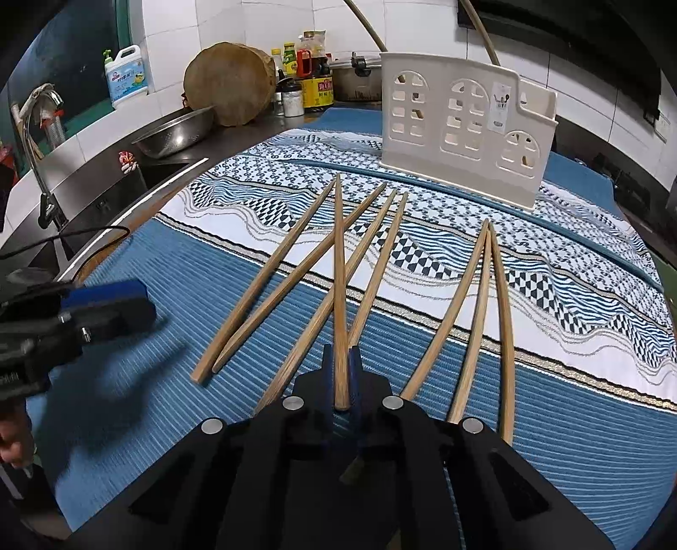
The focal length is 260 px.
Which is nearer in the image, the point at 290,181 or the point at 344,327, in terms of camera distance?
the point at 344,327

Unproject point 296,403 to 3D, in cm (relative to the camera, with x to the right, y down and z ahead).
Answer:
(-1.3, 3.8, 7.9)

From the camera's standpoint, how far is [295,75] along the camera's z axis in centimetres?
60.3

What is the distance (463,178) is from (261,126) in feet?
1.97

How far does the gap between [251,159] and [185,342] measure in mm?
288

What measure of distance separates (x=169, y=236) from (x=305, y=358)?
0.698 feet

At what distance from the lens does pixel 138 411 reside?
11.6 centimetres

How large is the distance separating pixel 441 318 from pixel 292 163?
279 millimetres

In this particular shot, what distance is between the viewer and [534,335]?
132 mm

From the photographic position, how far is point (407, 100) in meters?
0.21

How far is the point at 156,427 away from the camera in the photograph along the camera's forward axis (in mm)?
110

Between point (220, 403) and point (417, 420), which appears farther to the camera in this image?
point (220, 403)

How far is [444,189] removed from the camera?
24.5cm

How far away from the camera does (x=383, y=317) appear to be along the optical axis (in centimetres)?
15.4

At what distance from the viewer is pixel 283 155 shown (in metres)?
0.33

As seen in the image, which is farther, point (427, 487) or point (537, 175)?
point (537, 175)

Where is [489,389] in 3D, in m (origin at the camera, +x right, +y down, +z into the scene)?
(0.083, 0.055, 0.116)
